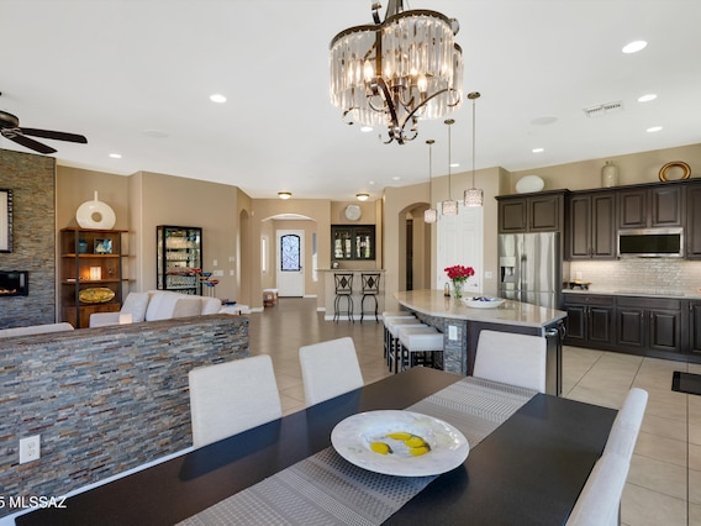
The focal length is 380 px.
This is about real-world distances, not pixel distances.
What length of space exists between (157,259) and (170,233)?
20.7 inches

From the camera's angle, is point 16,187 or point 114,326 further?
point 16,187

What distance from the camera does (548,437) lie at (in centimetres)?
134

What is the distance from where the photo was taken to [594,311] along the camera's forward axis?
5.44 metres

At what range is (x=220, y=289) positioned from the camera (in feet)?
25.7

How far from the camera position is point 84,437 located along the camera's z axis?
86.5 inches

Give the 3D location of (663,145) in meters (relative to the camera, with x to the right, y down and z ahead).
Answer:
(4.28, -1.61, 5.08)

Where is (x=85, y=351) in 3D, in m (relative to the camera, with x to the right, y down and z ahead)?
(-1.55, 0.52, 2.22)

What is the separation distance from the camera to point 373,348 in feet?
18.9

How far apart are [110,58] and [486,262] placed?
18.9 ft

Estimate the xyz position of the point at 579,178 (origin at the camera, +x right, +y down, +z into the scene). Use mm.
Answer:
(3635, -1342, 5913)

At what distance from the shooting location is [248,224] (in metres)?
9.75

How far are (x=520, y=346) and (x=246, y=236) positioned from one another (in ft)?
27.9

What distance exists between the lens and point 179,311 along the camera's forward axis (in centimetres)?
411

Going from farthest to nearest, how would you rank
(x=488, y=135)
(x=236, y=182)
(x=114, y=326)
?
1. (x=236, y=182)
2. (x=488, y=135)
3. (x=114, y=326)

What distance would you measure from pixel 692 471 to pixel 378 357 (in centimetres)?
337

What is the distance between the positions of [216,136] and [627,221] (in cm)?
576

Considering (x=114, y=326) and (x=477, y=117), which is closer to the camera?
(x=114, y=326)

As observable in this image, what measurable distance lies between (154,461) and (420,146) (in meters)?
4.61

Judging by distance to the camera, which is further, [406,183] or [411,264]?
[411,264]

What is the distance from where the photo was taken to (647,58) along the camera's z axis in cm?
290

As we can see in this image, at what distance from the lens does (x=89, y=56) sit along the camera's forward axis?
293cm

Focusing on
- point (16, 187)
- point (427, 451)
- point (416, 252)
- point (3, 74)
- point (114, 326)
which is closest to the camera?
point (427, 451)
